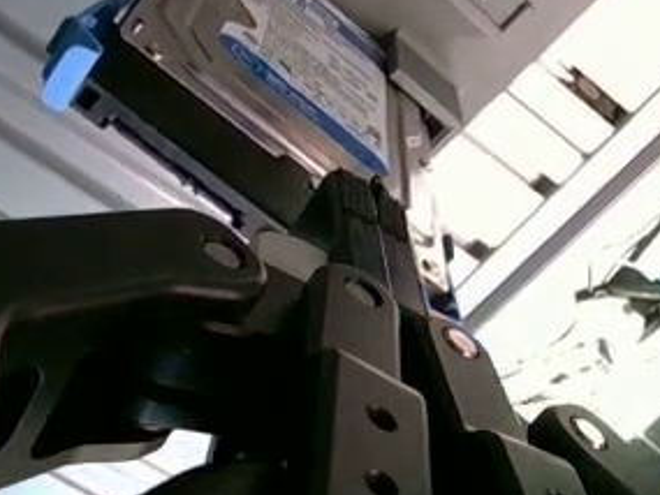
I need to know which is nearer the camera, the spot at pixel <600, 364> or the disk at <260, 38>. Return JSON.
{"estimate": "disk at <260, 38>"}

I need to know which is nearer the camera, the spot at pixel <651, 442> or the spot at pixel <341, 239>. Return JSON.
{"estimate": "spot at pixel <341, 239>"}

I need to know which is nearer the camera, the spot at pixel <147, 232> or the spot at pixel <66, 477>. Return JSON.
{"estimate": "spot at pixel <147, 232>"}

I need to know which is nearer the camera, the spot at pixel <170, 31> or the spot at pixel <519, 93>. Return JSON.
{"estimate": "spot at pixel <170, 31>"}

